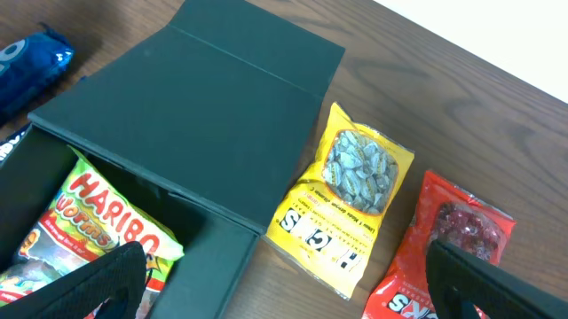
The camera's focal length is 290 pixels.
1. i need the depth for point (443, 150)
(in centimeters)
34.3
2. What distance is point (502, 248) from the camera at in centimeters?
29.4
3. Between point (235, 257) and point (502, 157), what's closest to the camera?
point (235, 257)
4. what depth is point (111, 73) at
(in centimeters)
26.3
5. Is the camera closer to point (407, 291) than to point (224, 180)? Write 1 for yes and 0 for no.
0
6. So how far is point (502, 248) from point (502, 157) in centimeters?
11.9
